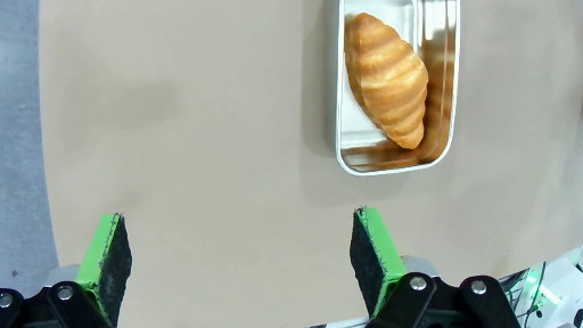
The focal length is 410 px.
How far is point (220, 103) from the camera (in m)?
0.386
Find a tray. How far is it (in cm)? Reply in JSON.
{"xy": [417, 1], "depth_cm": 40.3}
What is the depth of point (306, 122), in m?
0.408
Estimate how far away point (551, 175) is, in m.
0.514
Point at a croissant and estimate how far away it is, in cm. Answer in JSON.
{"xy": [386, 74], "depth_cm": 36.4}
